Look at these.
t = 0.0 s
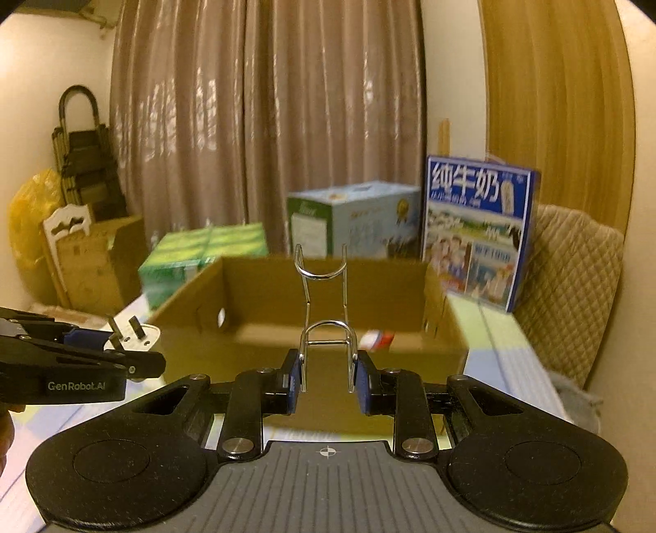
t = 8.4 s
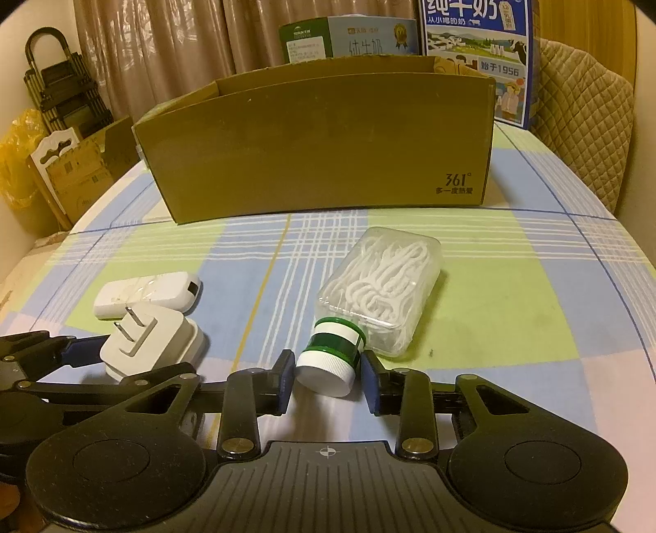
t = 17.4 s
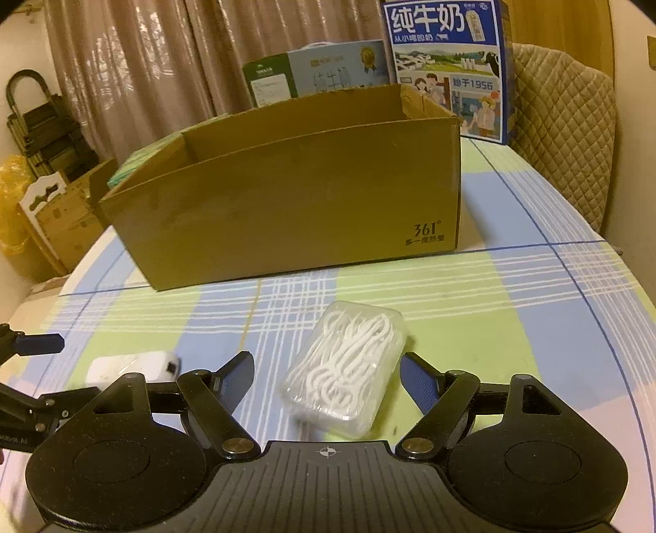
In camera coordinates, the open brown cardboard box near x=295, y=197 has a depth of 238 mm.
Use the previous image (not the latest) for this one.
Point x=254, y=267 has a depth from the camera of 251 mm.
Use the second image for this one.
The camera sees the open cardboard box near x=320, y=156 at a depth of 252 mm.
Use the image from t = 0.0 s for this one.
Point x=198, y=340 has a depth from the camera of 280 mm.
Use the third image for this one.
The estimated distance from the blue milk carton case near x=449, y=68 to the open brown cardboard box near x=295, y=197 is 434 mm.
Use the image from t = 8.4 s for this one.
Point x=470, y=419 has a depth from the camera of 66 mm.
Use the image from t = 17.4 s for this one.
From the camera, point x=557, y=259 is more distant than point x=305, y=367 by 52 mm.
